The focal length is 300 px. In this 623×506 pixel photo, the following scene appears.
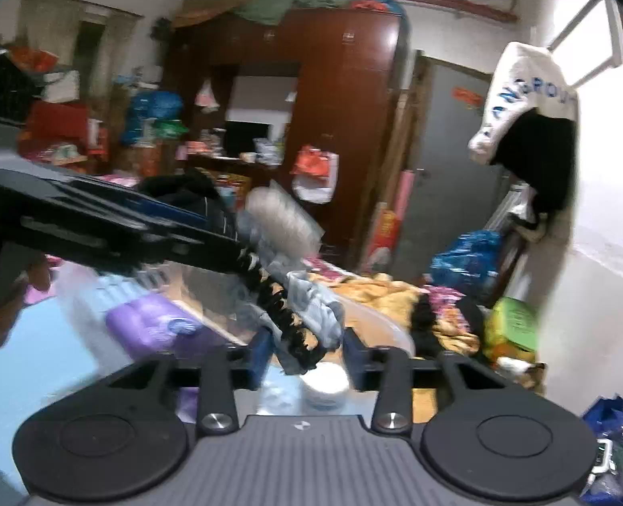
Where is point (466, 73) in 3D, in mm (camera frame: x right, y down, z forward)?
(1400, -1635, 2068)

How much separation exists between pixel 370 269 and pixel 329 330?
7.927 feet

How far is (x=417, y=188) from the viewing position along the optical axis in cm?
238.7

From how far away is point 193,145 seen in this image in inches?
110.95

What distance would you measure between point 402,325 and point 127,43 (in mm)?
4077

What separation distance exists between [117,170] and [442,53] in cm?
357.9

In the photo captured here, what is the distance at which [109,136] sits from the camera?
272.1 centimetres

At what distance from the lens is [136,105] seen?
2536 millimetres

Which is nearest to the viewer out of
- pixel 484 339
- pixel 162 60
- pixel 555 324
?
pixel 555 324

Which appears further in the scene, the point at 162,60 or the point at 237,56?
the point at 162,60

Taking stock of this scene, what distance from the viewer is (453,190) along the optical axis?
2277 millimetres

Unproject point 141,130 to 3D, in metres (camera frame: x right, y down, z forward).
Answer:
(-1.772, -1.309, 2.580)

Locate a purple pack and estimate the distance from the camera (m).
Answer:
[157,327], 0.185 m

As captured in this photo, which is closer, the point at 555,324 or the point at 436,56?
the point at 555,324

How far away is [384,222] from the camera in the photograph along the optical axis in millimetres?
2428

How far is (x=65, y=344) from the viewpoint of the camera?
0.829 ft

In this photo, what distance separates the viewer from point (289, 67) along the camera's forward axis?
2.349 metres

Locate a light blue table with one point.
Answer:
[41, 355]

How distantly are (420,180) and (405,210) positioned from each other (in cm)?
29.1

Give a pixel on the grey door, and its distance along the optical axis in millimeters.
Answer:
(442, 155), 2237 millimeters

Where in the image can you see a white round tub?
(324, 386)
